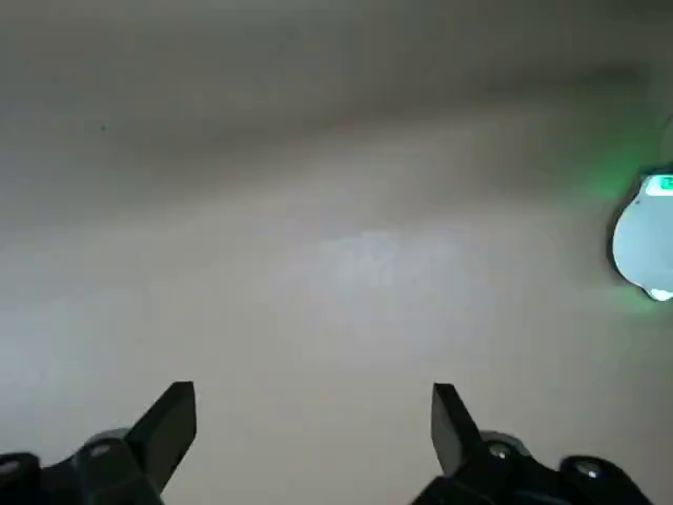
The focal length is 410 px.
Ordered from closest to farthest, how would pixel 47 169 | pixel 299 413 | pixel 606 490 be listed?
1. pixel 606 490
2. pixel 47 169
3. pixel 299 413

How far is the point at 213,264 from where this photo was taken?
0.502m

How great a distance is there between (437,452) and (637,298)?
2.108 ft

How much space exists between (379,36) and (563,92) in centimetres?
26.3

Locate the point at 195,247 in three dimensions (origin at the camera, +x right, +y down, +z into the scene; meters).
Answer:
(-0.174, -0.013, 0.495)

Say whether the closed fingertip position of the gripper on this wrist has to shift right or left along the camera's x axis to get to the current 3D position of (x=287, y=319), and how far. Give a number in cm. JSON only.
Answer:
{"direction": "left", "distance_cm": 5.7}

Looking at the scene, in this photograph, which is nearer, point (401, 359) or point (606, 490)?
point (606, 490)

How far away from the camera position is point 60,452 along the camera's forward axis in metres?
0.502

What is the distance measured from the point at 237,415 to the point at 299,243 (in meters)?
0.240

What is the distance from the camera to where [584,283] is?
0.595 metres

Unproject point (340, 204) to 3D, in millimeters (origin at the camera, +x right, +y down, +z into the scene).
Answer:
(2, -68, 518)

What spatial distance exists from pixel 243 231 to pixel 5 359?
315 millimetres

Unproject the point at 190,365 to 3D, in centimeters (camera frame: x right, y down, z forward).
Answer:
(-18.6, 13.6, 51.4)

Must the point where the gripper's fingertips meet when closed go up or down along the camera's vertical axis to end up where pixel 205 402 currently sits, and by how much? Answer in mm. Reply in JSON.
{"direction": "down", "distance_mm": 135}

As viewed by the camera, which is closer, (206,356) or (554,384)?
(206,356)

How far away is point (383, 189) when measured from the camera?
524 millimetres

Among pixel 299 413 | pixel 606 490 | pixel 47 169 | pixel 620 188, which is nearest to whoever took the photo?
pixel 606 490

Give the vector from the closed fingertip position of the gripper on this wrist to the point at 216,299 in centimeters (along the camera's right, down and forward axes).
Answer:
(-14.4, 0.0, 35.2)

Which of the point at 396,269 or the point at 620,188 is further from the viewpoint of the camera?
the point at 620,188

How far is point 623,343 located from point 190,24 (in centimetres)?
74.2

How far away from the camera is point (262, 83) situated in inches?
18.97

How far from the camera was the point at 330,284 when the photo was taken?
0.530 m

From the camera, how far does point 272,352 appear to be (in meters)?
0.530

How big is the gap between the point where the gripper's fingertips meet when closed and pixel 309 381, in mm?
405

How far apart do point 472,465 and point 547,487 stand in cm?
1.7

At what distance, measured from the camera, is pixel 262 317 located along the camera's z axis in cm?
52.1

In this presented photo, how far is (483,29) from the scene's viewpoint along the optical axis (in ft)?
1.698
